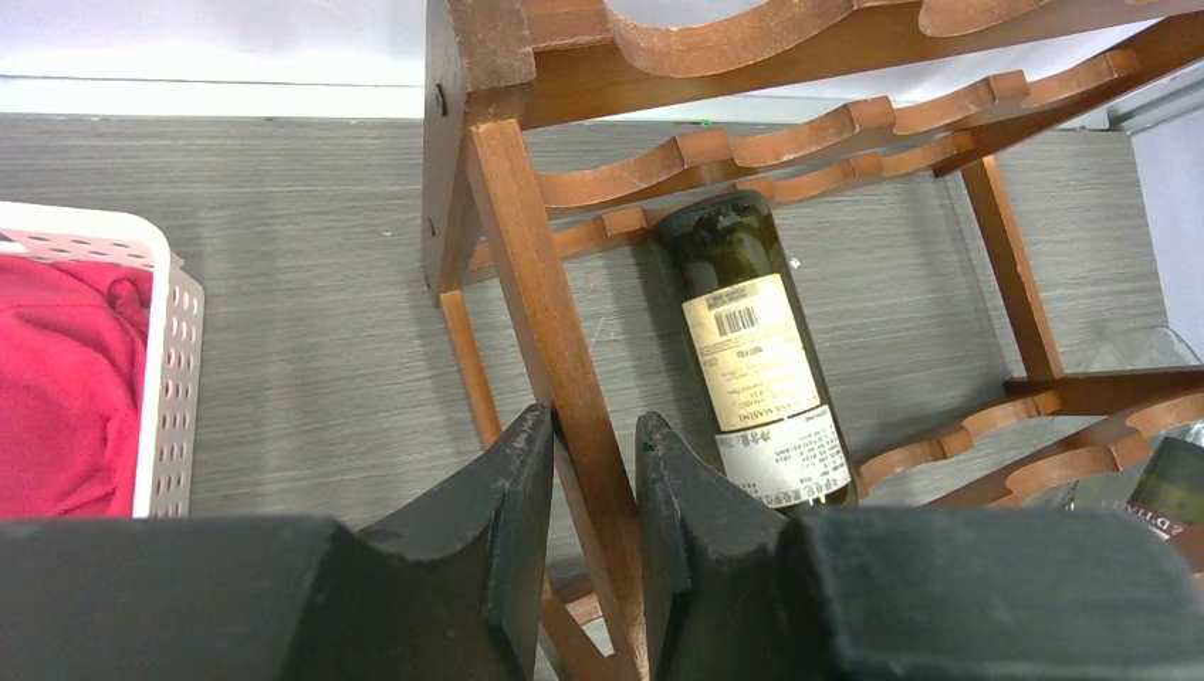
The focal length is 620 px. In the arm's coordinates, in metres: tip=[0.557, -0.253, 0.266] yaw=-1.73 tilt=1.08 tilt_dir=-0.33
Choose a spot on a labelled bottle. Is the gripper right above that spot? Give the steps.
Labelled bottle: pixel (747, 341)
Where the gripper would land: (591, 417)
Error right in the image ≈ 0.135 m
Error up in the image ≈ 0.054 m
Image right, in the arm's axes = (cos(yaw), sin(yaw)) = (cos(-1.73), sin(-1.73)) = (-0.159, -0.987)
Image up, in the arm's axes = (-sin(yaw), cos(yaw)) = (0.987, -0.159)
Move = error right × image right + error up × image up = 0.135 × (-0.159, -0.987) + 0.054 × (0.987, -0.159) = (0.032, -0.142) m
New position = tip + move = (0.557, -0.253) + (0.032, -0.142) = (0.589, -0.395) m
Distance to move = √(0.032² + (-0.142)²) = 0.146 m
Lined up (within 0.02 m)? 0.146 ≥ 0.02, so no
